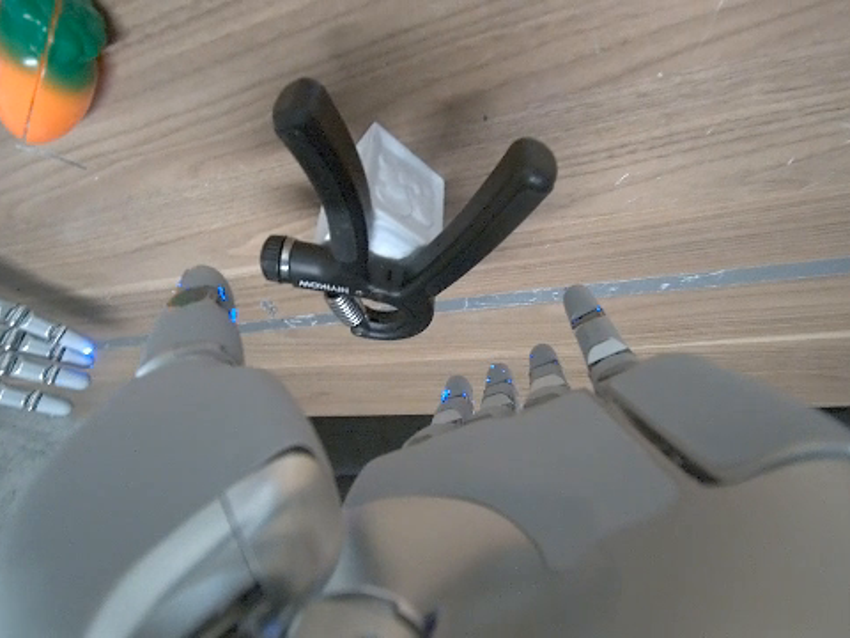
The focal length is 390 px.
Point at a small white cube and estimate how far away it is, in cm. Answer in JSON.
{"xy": [397, 178], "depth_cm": 20.1}
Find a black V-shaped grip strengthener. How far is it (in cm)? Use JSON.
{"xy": [417, 289], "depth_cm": 19.7}
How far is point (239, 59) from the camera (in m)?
0.186
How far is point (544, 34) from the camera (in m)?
0.168
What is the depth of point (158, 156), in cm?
23.7
